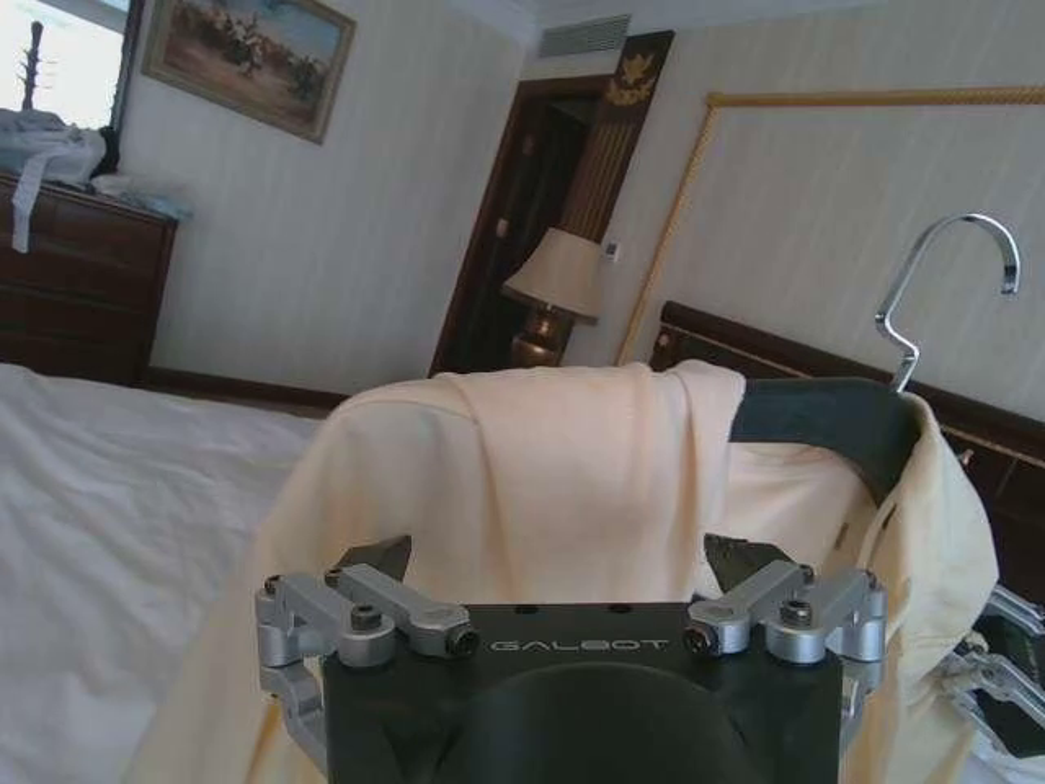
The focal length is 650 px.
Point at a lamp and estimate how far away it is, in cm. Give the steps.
Pixel: (557, 281)
Edge pixels: (511, 296), (597, 301)
Size in pixels = √((597 - 511)² + (301 - 296)²) = 86 px
Real size ≈ 36.1 cm
Distance from the camera = focal length × real size / size in pixels = 650 × 36.1 / 86 = 272.8 cm
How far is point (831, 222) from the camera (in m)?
2.04
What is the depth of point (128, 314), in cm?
265.0
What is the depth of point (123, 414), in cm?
131.4
